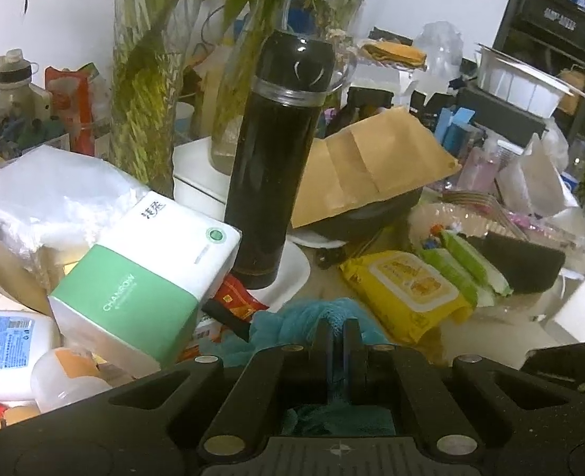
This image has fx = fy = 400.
Compare the spot at pixel (x=440, y=34) with the spot at pixel (x=23, y=228): which one is closer to the camera?
1. the spot at pixel (x=440, y=34) 2. the spot at pixel (x=23, y=228)
2
What's the camera's distance to the spot at pixel (x=327, y=182)?
1. 0.420 m 2. 0.091 m 3. 0.196 m 4. 0.042 m
1
Quick one: the spot at pixel (x=99, y=264) nearer the lens than the spot at pixel (x=230, y=232)?
1. Yes 2. No
1
i need the depth for the spot at pixel (x=317, y=42)
1. 0.170 m 2. 0.281 m 3. 0.102 m
2
How far into the scene is the spot at pixel (x=167, y=66), counting from the camera?
1. 0.167 m 2. 0.330 m 3. 0.084 m
2
